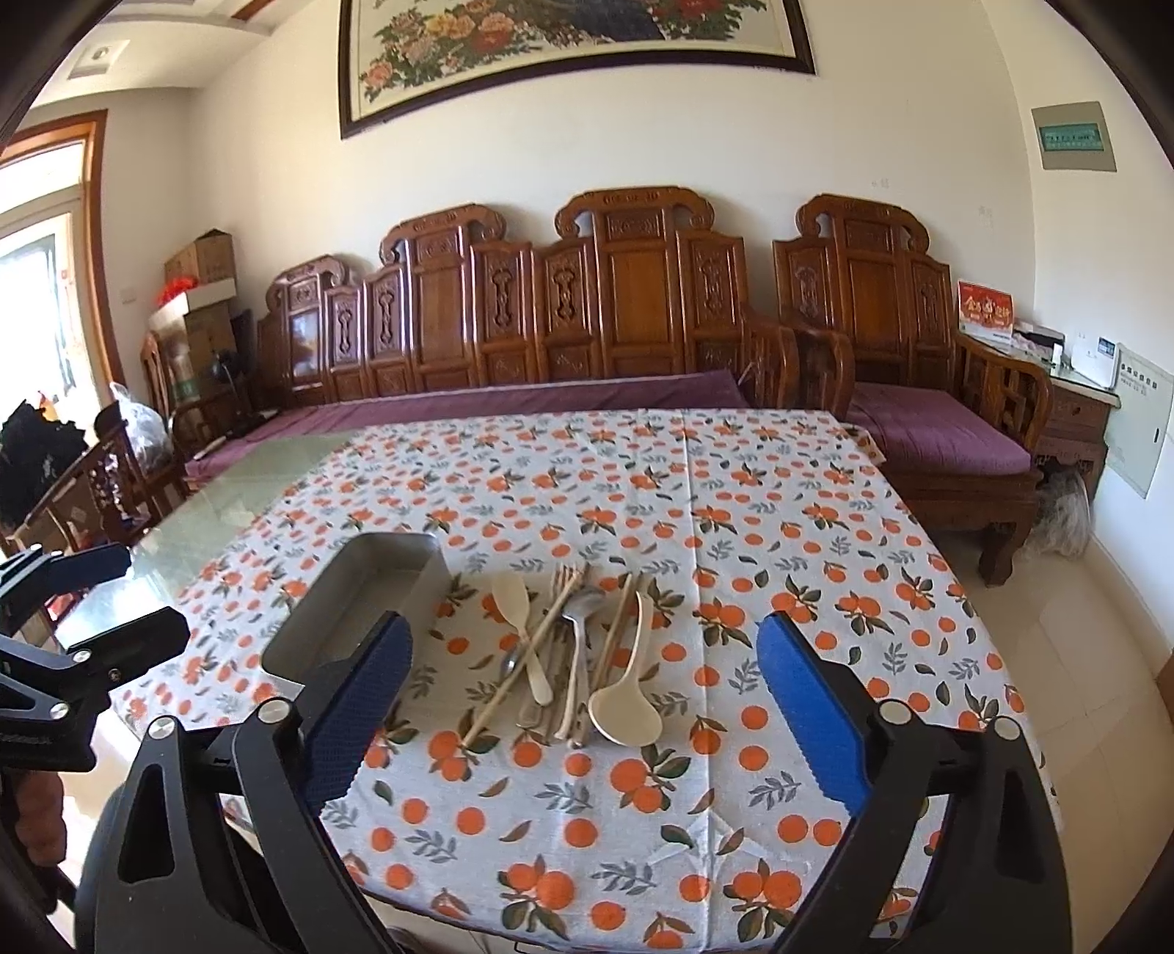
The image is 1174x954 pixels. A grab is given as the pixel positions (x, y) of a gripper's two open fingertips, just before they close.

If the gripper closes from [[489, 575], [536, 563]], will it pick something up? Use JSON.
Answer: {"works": false, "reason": "misses"}

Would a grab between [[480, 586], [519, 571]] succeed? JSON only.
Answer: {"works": false, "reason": "slips"}

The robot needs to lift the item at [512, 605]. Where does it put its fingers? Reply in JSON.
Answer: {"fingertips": [[485, 605], [536, 591]]}

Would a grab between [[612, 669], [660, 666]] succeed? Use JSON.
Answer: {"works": true}

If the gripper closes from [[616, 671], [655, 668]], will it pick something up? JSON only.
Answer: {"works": true}

